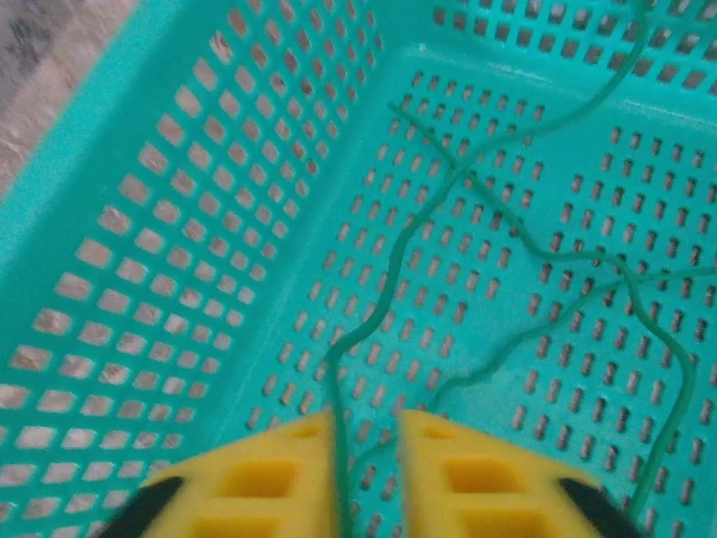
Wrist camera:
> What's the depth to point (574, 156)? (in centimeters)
20 cm
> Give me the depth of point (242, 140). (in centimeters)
16 cm
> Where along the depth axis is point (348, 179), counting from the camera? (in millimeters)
212 mm
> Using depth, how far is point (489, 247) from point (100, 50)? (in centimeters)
26 cm
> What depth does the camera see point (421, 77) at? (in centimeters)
22 cm
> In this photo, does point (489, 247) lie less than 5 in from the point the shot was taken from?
no
